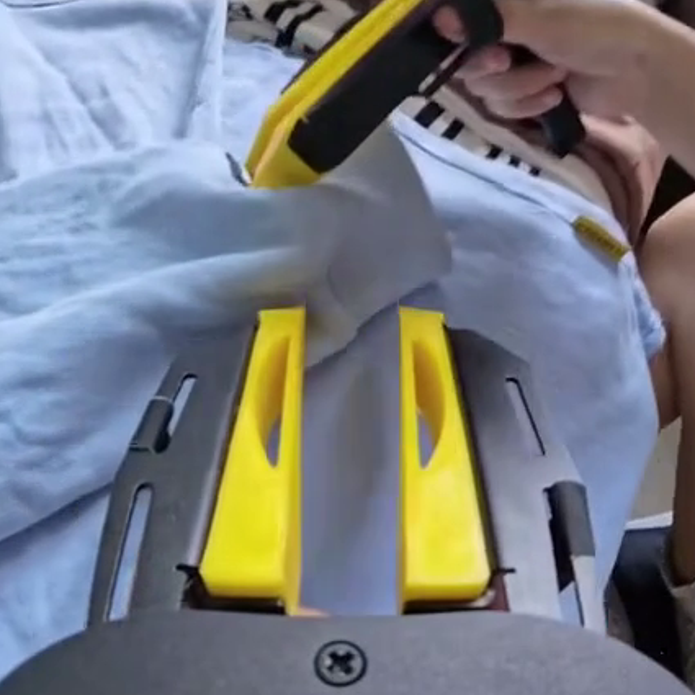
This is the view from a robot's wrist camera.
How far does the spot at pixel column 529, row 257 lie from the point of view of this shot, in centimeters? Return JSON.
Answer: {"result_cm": 26}
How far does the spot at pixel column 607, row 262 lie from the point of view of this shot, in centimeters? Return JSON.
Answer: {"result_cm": 28}
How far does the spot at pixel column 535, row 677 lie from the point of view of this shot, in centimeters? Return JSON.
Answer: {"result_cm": 4}
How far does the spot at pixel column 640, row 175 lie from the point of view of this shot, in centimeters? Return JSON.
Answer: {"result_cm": 32}
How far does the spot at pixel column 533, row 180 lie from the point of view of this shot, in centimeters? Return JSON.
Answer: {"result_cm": 30}
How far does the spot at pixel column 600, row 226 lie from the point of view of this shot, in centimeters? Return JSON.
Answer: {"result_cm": 28}
